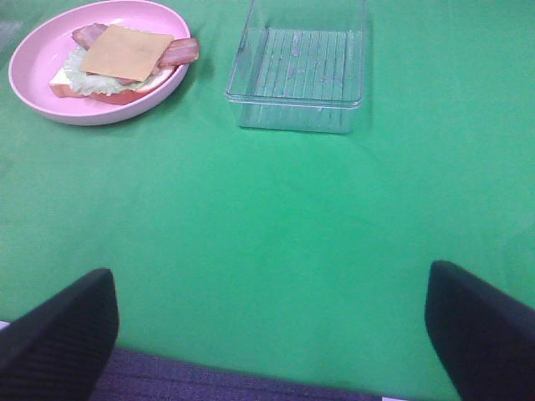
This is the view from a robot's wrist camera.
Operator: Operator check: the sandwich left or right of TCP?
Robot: left
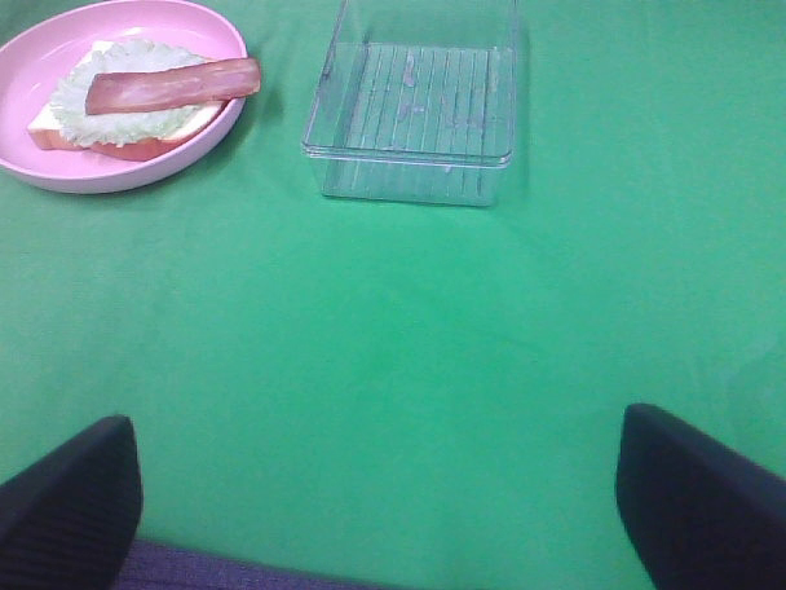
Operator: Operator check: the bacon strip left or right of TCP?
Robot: left
